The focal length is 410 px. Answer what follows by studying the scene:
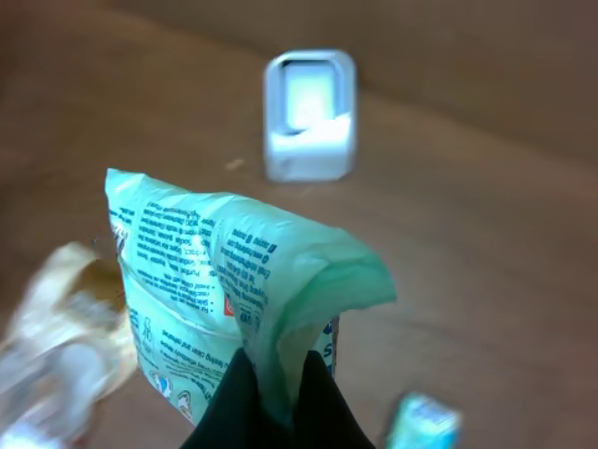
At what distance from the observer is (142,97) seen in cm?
53.4

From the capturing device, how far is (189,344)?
0.118 metres

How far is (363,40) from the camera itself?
479mm

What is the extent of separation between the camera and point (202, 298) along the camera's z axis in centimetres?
11.1

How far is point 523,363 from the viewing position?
40.9cm

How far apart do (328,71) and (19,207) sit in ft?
1.316

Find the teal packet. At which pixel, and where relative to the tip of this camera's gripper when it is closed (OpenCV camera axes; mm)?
(223, 293), offset (-18, -16, 12)

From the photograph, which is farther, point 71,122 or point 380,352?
point 71,122

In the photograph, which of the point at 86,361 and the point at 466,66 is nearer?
the point at 86,361

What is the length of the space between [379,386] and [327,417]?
374 mm

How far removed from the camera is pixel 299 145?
429 millimetres

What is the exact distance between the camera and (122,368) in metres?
0.398

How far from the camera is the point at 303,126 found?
1.417 ft

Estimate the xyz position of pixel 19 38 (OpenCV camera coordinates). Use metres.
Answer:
(-0.409, -0.272, 0.576)

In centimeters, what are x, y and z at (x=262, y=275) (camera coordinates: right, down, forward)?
(-0.8, 1.1, 8.9)

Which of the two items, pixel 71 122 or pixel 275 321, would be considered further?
pixel 71 122

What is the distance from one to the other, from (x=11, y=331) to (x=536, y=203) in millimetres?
603
